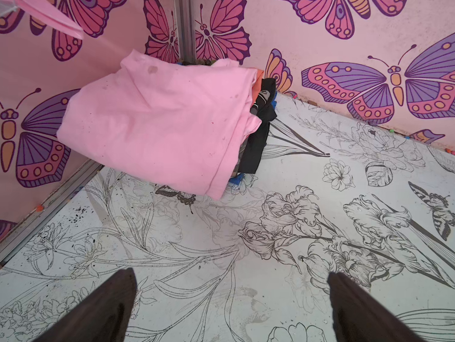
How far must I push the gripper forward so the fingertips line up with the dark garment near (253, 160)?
0.237 m

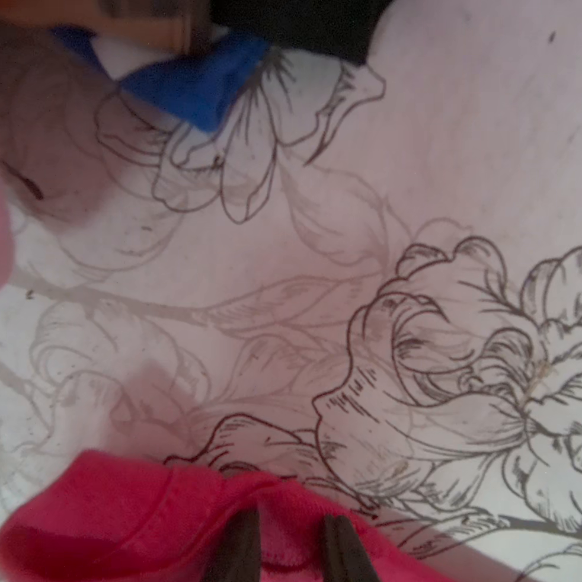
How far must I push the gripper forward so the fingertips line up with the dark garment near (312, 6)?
0.020 m

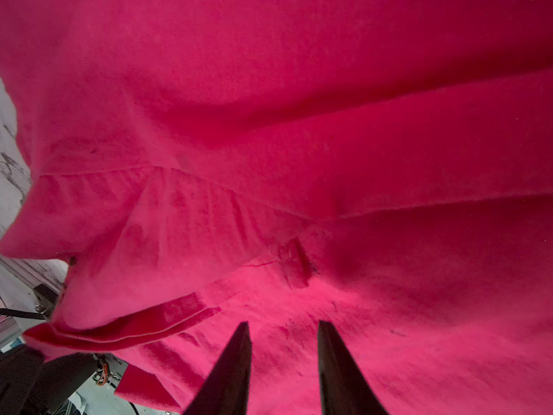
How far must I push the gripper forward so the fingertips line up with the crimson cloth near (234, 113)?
0.031 m

